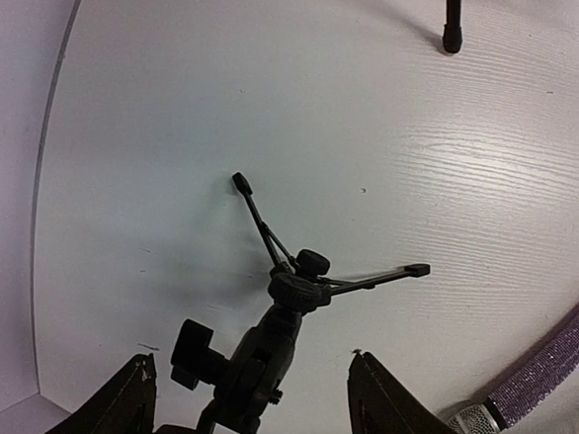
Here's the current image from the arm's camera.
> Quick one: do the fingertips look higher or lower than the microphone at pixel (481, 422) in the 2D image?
higher
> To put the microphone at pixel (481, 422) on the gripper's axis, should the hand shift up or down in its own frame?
down
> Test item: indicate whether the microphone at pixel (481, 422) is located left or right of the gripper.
right
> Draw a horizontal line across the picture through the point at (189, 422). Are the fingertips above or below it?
above
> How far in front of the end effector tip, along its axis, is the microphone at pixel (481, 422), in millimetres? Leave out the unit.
38
